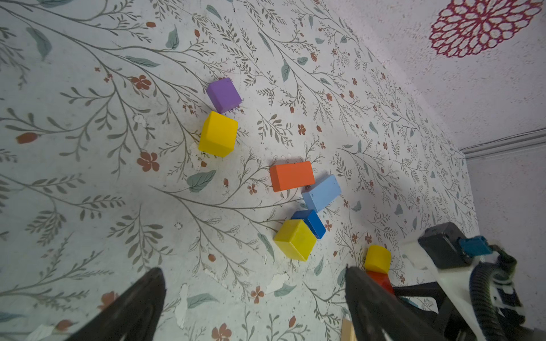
Of the yellow cylinder @ <378, 256> or the purple block @ <224, 96>, which one would someone be wrong to call the one on the right in this photo?
the purple block
Setting something down next to the yellow cube @ <219, 134> but not between the blue cube @ <308, 216> and the yellow cube @ <219, 134>, which side of the yellow cube @ <219, 134> should it go, left or right?
left
Counting everything to the gripper's left as seen by the camera, is the yellow cylinder @ <378, 256> one of the things counted?
no
If the purple block @ <224, 96> tows the blue cube @ <308, 216> behind it, which way is the pair heading in the image, left or right?
left
